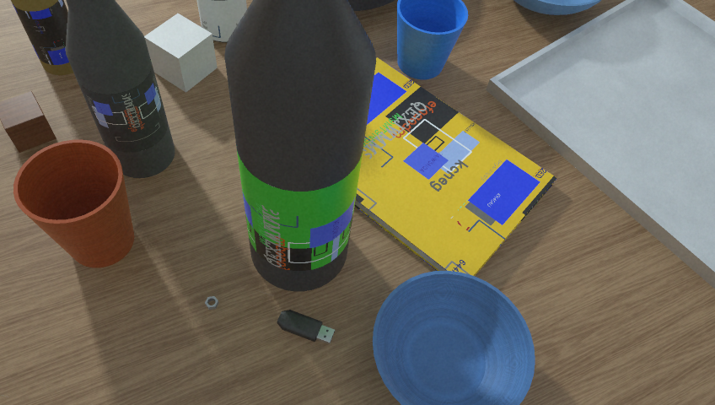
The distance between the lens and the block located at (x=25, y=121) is 547 millimetres.
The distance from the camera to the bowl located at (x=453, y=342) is 498 millimetres.
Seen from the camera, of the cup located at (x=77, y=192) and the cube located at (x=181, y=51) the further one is the cube.
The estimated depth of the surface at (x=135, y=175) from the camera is 561 millimetres.
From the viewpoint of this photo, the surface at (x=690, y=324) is 531 millimetres away.
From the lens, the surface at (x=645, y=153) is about 635 millimetres away.
